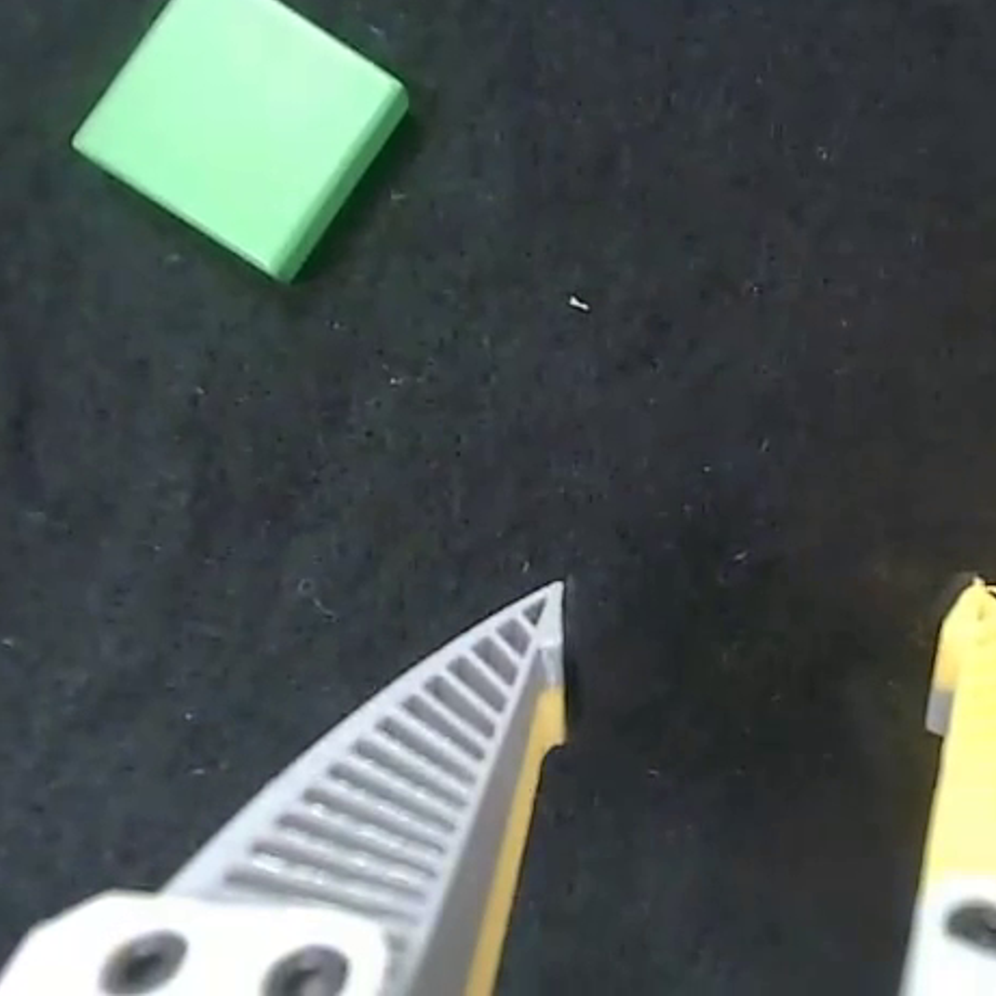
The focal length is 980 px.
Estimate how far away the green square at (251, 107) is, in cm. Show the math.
Physical size ~ 3.6 cm
Edge pixels: (179, 217), (308, 20)
Size in pixels = sqrt((308 - 179)**2 + (217 - 20)**2) = 235 px
Distance from the camera = focal length * physical size / size in pixels = 980 * 3.6 / 235 = 15.0 cm
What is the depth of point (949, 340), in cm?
16.5
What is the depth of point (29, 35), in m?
0.156
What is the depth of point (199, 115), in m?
0.149
